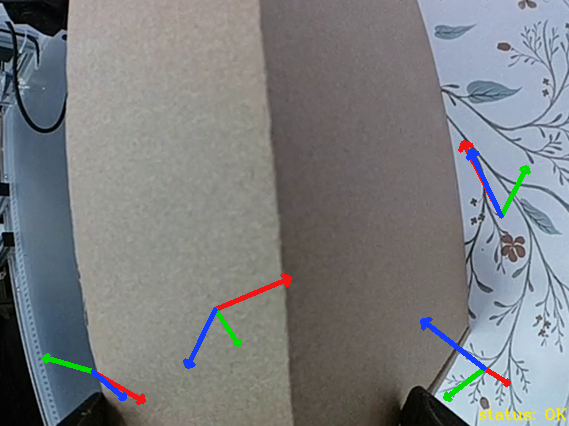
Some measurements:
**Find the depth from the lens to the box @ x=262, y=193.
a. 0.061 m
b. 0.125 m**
a.

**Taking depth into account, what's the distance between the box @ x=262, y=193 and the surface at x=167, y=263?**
0.024 m

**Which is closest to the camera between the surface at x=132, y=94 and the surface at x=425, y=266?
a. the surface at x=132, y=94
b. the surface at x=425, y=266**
a.

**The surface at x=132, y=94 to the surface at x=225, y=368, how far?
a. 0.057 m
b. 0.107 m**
a.

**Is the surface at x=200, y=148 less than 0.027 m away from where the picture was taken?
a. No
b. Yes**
a.

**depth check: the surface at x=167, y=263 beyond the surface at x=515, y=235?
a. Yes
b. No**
b.

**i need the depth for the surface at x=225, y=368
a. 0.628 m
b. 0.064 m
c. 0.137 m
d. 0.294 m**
b.

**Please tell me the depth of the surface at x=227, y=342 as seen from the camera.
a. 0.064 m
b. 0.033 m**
a.

